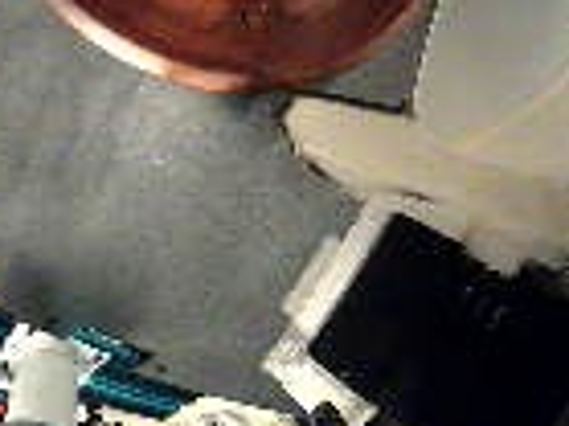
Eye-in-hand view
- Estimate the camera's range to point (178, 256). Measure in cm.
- 25.3 cm
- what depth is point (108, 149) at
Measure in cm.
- 19.5 cm
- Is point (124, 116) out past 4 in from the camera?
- Yes
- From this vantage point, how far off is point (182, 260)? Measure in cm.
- 25.6 cm
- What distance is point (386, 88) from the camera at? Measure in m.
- 0.237 m
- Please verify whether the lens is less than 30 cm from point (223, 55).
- Yes
